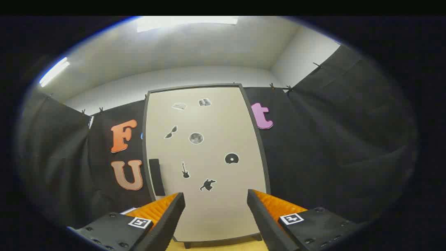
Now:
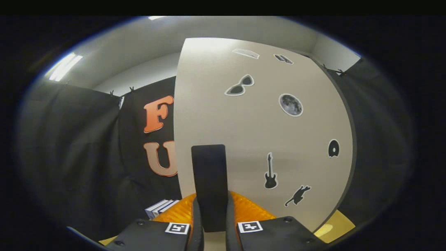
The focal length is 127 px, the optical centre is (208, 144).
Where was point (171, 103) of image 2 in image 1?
[134, 127]
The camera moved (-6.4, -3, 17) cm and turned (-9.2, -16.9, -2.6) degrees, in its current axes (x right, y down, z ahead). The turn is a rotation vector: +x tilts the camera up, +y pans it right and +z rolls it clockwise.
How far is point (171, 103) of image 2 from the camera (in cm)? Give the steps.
Same point in image 1: (134, 127)
Lens distortion: too large to triangulate
Estimated depth ≈ 98.3 cm
